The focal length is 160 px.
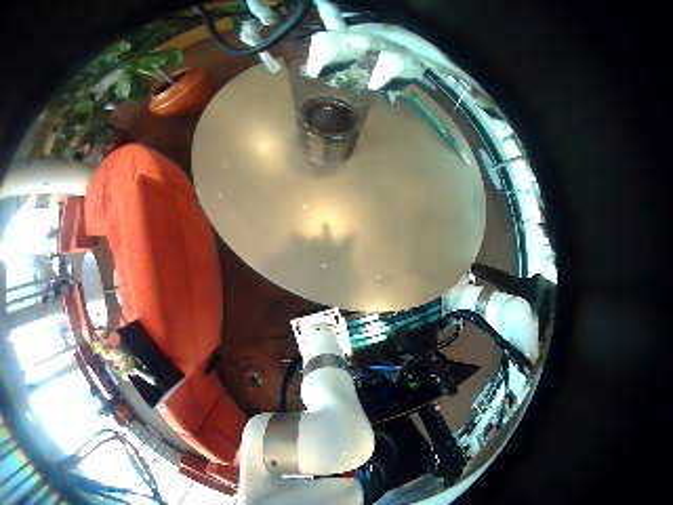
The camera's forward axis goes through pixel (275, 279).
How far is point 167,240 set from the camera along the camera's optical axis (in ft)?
2.194

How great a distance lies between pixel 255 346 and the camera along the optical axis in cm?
114.6

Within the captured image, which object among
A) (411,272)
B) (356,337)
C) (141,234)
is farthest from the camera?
(141,234)

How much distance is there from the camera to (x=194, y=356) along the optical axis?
2.620ft

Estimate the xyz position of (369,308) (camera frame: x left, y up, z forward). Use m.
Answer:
(-0.199, -0.060, 0.301)

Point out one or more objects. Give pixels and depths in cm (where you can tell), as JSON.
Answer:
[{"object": "vase", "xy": [327, 127]}, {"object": "sofa", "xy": [158, 253], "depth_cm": 61.0}]

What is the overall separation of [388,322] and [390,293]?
0.130 m

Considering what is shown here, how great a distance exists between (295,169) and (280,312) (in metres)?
0.899

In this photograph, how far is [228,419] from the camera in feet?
3.704

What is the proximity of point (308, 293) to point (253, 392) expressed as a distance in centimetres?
139.8

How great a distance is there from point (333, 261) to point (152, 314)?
2.442 feet

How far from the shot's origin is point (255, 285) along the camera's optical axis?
3.483ft

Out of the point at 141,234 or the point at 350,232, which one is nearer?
the point at 350,232

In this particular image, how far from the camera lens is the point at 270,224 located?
0.314 metres

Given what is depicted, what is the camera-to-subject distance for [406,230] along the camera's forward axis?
0.849 feet

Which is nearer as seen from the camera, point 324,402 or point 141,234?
point 324,402

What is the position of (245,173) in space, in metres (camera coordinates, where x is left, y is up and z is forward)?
(0.066, 0.236, 0.304)

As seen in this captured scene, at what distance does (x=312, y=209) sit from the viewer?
0.961 feet
